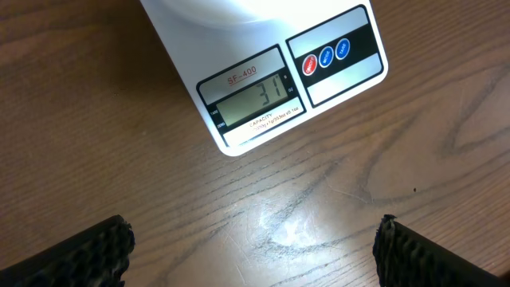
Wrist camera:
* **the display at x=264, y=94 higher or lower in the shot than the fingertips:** higher
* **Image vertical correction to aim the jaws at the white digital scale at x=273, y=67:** up
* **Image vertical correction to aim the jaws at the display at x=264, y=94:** up
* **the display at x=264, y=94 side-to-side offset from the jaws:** right 0.6 centimetres
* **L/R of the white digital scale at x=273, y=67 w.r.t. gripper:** right
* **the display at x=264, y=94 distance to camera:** 19.3 centimetres
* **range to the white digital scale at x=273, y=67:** 18.9 centimetres
